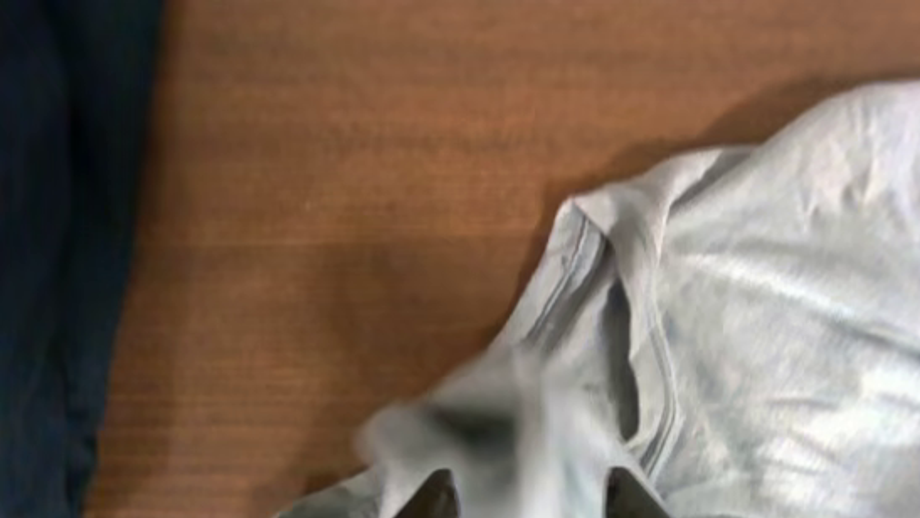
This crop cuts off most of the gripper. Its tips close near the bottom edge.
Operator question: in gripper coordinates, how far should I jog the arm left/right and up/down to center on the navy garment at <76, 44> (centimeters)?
Move the gripper 16.5 cm left and 7.0 cm up.
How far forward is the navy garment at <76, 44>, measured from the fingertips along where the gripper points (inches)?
5.7 in forward.
